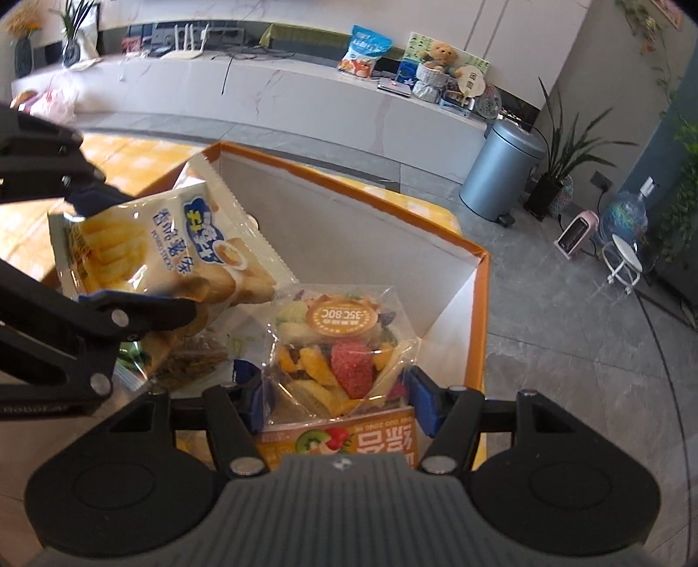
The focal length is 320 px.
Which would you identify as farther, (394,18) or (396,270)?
(394,18)

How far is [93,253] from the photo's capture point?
0.12m

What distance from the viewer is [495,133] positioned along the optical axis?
42.34 inches

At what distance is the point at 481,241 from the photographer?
3.814ft

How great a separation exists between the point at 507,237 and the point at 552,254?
0.28 metres

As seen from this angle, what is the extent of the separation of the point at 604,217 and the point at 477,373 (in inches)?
79.17

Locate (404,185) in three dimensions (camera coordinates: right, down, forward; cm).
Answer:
(24.3, -44.3, 127.9)

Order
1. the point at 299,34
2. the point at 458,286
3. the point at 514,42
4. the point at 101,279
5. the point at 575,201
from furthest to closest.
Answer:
the point at 575,201 → the point at 299,34 → the point at 514,42 → the point at 458,286 → the point at 101,279

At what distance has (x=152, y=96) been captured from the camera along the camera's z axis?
120.0 centimetres

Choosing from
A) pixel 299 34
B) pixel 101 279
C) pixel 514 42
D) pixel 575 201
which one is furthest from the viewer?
pixel 575 201

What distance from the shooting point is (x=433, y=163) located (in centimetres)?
135.6

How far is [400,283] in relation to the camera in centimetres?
24.3

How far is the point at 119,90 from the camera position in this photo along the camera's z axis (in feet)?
3.80

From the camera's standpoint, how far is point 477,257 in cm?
20.5

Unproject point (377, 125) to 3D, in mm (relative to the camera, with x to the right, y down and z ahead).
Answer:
(137, -722, 1270)

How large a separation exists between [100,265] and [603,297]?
67.57 inches

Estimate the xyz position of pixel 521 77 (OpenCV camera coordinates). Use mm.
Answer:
(847, -1039, 1144)

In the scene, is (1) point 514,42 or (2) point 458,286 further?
(1) point 514,42

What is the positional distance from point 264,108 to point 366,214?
1.36 meters

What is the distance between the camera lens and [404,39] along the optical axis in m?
1.14

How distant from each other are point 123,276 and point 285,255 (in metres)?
0.15

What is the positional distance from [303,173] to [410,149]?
4.225 feet

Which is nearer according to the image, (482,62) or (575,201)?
(482,62)
